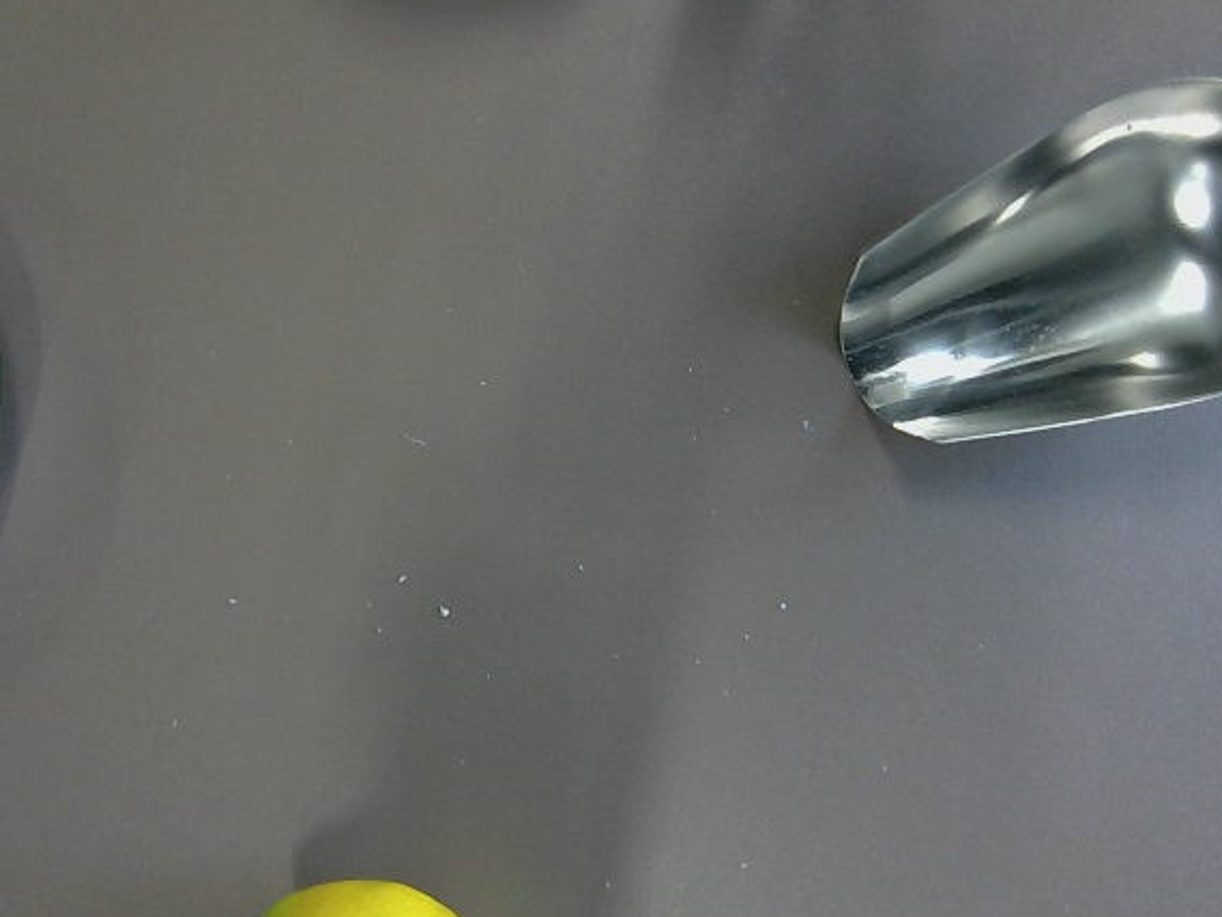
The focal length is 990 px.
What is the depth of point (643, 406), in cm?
35.2
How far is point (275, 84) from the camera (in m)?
0.385
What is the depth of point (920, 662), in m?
0.331
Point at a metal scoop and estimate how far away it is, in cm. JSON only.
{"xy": [1044, 269], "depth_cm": 30.7}
